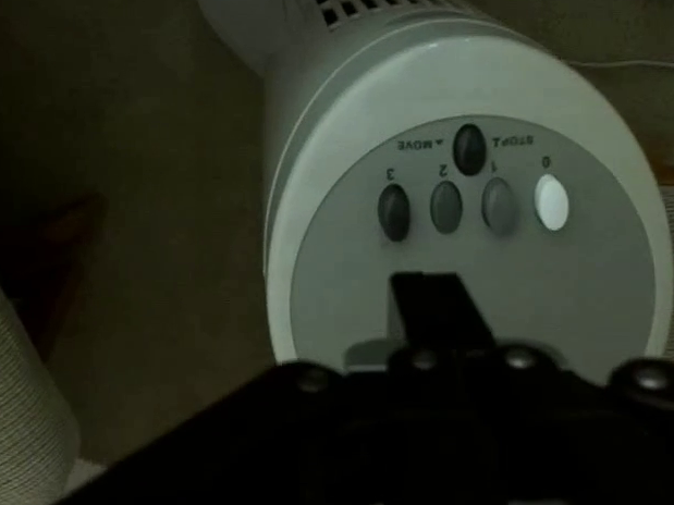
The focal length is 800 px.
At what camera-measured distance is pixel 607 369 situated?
29.2 cm

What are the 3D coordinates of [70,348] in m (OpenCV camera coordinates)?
(-0.380, 0.137, 1.120)

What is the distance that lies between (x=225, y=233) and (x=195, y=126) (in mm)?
152

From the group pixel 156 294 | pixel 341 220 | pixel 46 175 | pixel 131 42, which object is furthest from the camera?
pixel 156 294

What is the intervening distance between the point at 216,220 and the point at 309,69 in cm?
72.5

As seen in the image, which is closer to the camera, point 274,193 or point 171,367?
point 274,193

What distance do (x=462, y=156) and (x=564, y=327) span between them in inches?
2.79

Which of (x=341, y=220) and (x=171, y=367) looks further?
(x=171, y=367)

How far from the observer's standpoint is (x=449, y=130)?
0.893 feet

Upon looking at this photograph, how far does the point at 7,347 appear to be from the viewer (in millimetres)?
611

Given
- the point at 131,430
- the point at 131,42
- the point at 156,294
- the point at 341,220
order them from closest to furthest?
1. the point at 341,220
2. the point at 131,42
3. the point at 156,294
4. the point at 131,430

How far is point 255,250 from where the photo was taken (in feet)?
3.511

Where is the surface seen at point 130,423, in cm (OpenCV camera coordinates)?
(-31.0, 25.6, 118.7)

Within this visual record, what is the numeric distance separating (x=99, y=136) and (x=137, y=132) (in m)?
0.048

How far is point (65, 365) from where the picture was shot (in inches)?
44.51

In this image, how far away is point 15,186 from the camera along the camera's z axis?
1.003 meters

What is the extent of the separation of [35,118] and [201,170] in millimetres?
215

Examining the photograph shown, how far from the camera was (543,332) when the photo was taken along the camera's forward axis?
287 millimetres

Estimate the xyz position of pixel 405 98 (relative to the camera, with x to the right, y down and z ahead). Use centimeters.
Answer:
(2.3, -5.2, 27.0)

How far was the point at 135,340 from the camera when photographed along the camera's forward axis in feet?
3.673

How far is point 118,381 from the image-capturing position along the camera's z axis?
3.774ft

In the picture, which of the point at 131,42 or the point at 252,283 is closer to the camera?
the point at 131,42
